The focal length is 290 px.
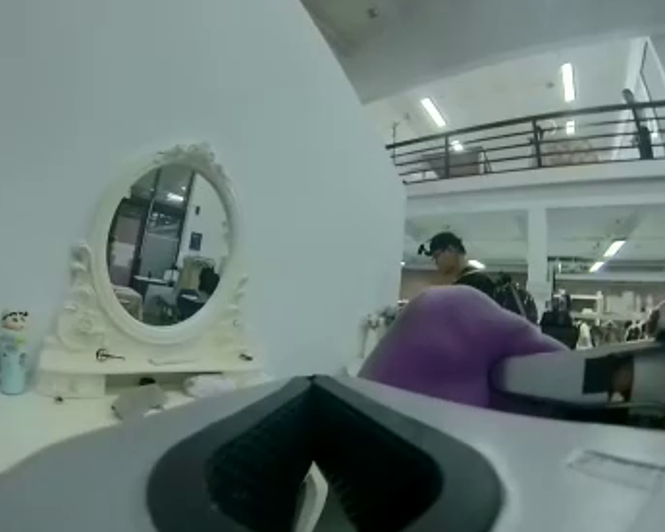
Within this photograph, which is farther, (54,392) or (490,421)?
(54,392)

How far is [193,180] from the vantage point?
996 mm

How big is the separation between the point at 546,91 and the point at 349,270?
4.605 m

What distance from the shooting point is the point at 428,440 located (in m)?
0.069

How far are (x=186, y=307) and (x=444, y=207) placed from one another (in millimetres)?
3824

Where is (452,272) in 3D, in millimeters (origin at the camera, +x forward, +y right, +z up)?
(1783, 748, -49)

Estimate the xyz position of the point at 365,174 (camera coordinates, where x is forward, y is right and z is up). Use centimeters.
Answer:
(187.0, 22.4, 60.4)

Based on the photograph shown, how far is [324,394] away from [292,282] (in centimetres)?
128.6

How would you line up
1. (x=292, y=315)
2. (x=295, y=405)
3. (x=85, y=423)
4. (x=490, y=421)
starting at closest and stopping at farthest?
1. (x=490, y=421)
2. (x=295, y=405)
3. (x=85, y=423)
4. (x=292, y=315)

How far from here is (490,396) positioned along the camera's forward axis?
0.163m

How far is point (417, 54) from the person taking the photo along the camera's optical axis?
3893 mm

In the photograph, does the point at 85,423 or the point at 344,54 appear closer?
the point at 85,423

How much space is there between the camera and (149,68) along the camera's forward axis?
753mm

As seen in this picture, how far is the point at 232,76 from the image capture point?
1.027 metres

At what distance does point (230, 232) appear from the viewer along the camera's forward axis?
1106 millimetres

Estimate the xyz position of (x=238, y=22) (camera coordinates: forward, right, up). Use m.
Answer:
(1.016, -0.409, 1.105)

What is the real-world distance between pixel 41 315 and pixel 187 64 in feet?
3.271

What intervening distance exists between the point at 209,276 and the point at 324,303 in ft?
2.231

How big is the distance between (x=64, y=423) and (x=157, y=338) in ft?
1.367

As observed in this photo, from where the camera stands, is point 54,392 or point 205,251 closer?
point 54,392

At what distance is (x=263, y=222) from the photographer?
121.2 cm

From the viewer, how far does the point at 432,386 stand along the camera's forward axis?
166mm

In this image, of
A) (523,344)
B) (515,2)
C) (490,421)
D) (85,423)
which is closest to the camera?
(490,421)
